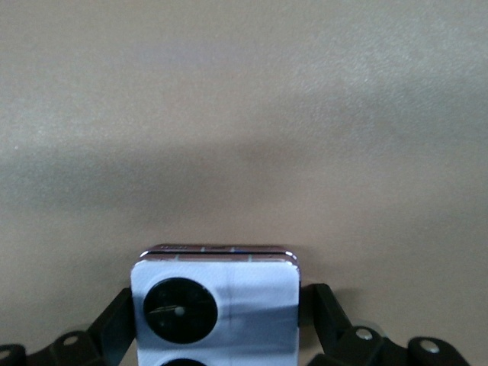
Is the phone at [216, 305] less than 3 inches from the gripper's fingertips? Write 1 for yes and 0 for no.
1

